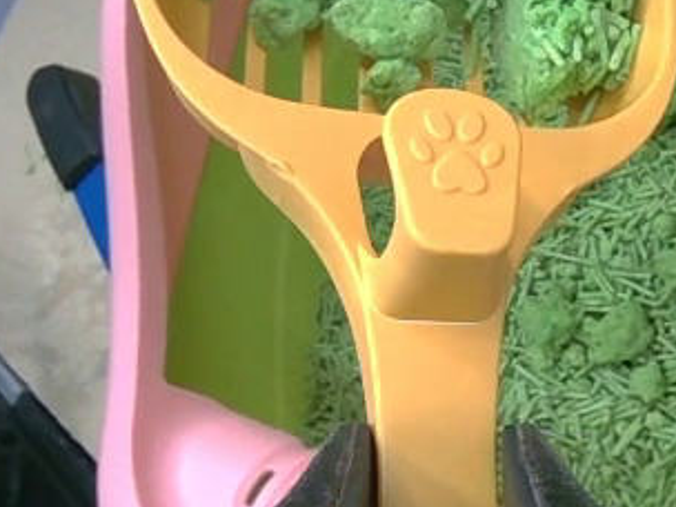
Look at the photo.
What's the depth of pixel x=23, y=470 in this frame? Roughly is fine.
46 cm.
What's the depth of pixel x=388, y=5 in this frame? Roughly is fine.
18 cm.
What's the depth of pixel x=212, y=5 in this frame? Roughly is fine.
18 cm.
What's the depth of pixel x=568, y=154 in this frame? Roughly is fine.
16 cm.
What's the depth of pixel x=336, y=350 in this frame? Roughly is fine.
35 cm.
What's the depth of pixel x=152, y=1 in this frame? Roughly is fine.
17 cm.
